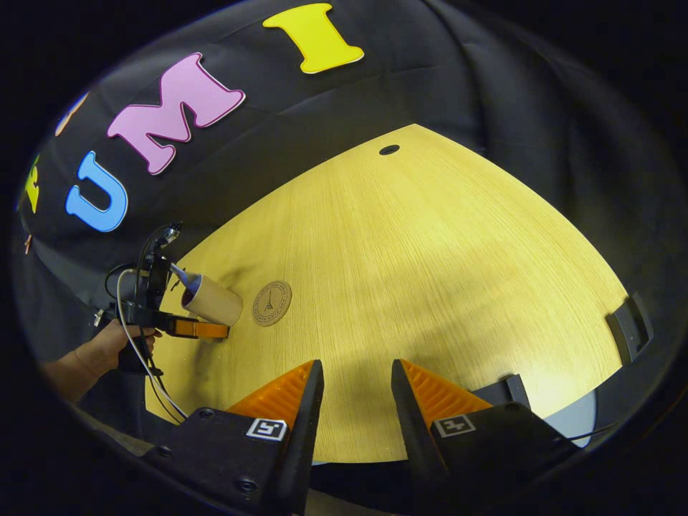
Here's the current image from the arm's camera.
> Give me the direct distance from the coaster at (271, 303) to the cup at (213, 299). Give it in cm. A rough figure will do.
11 cm
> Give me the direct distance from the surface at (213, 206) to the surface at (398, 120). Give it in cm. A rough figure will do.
65 cm
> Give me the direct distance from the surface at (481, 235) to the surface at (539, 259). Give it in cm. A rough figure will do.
8 cm
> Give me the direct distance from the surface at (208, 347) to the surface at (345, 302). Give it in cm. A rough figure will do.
32 cm
